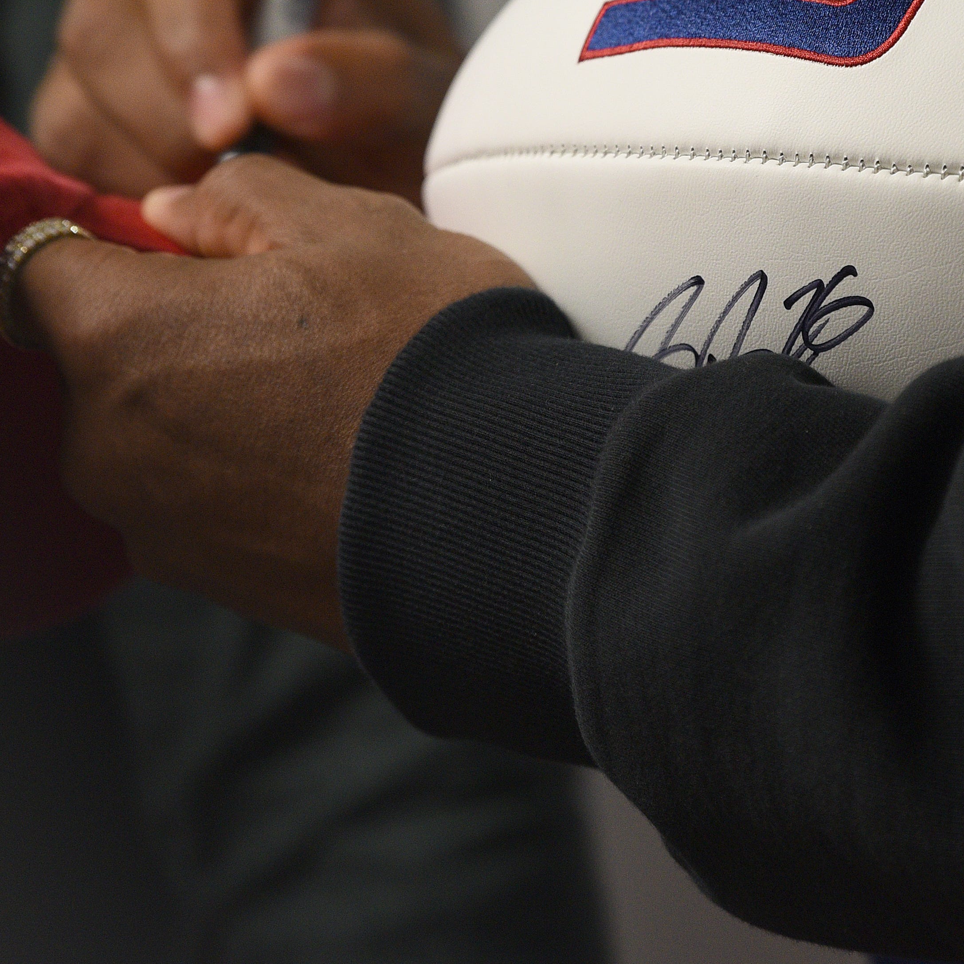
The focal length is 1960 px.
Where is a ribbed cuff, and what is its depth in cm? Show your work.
Location: (480, 518)
Edges: (450, 736), (509, 289)
Size in pixels = √((509 - 450)² + (736 - 289)²) = 451 px
Physical size ≈ 8.0 cm
Distance from the camera = focal length × physical size / size in pixels = 1960 × 8.0 / 451 = 34.8 cm
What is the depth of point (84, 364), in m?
0.391
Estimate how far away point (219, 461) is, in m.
0.378
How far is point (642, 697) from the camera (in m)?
0.313
